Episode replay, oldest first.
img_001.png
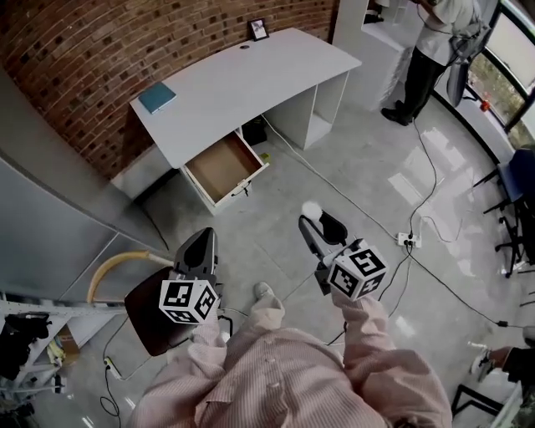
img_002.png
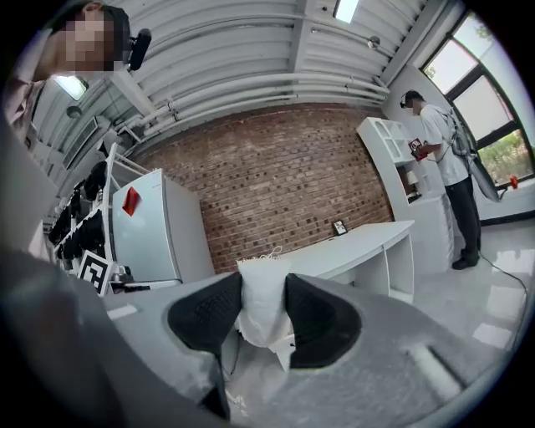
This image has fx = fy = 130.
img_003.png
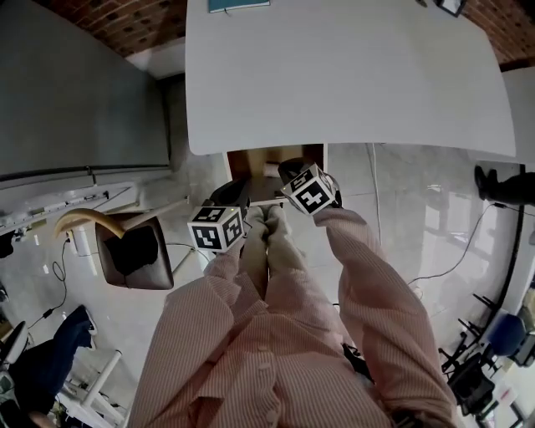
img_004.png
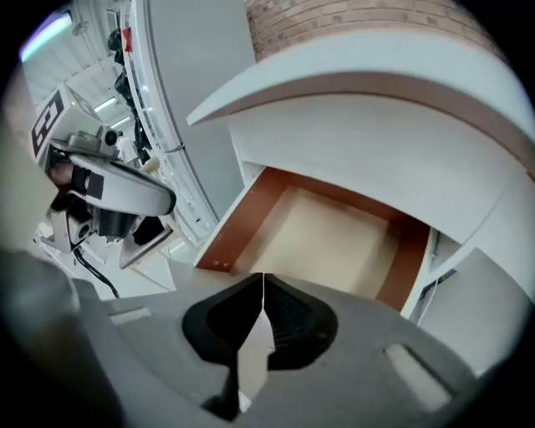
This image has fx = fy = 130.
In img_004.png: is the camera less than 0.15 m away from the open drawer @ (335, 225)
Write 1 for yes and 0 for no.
0
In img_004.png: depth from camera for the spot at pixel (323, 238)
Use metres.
0.23 m
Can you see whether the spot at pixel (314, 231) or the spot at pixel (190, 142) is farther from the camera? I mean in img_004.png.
the spot at pixel (190, 142)
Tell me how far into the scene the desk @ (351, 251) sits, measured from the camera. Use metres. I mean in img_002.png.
0.68 m
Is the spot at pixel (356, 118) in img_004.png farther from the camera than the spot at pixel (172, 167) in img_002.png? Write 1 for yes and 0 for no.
0
